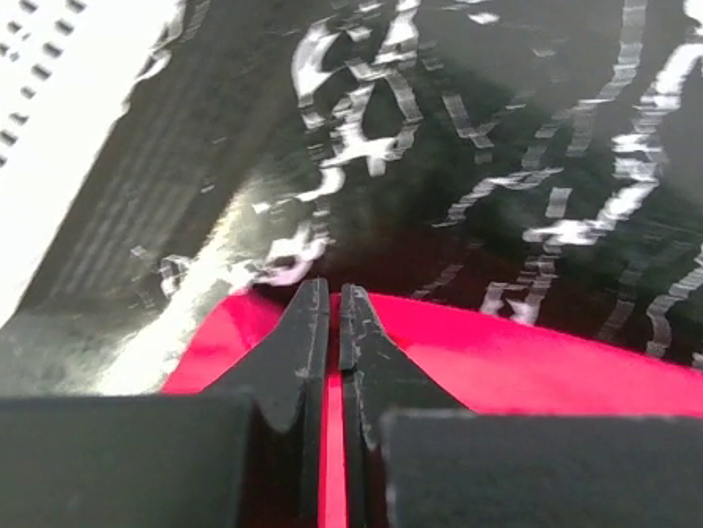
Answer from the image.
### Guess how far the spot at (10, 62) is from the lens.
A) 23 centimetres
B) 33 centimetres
A) 23 centimetres

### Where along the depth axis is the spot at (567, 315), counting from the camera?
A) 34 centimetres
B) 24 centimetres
B) 24 centimetres

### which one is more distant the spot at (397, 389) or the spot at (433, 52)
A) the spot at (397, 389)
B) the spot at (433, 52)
B) the spot at (433, 52)

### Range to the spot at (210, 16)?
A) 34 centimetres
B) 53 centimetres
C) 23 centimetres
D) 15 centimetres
C) 23 centimetres

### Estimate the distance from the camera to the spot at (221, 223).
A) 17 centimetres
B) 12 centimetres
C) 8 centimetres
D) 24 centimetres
D) 24 centimetres

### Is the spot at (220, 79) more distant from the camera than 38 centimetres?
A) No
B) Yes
A) No

